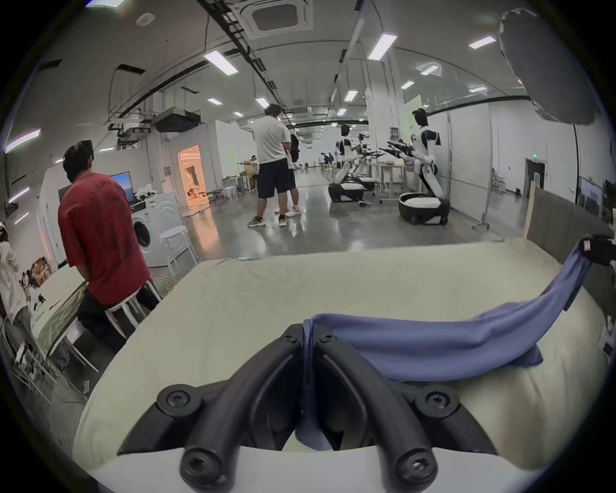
The surface at (236, 235) closer than the surface at (374, 119)?
Answer: yes
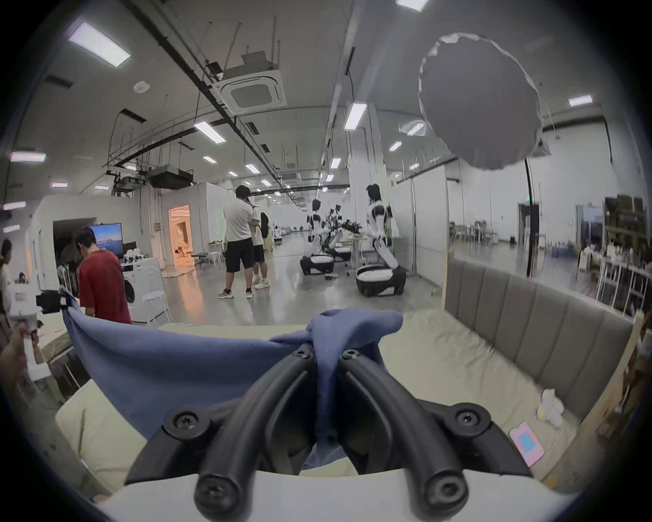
The surface at (212, 236) closer than the surface at (422, 353)?
Answer: no
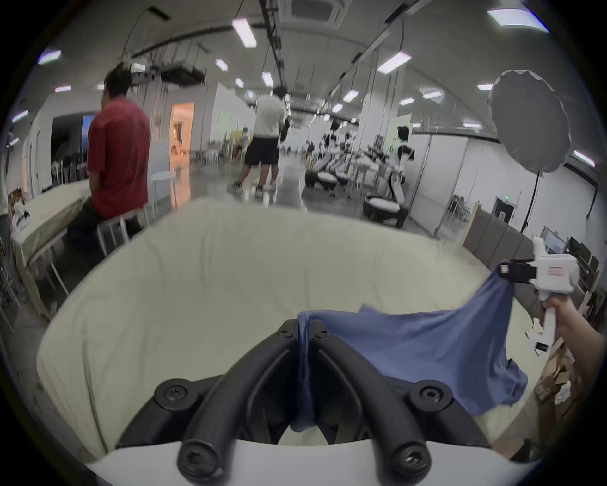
The surface at (238, 191) closer than the surface at (182, 171)?
Answer: yes
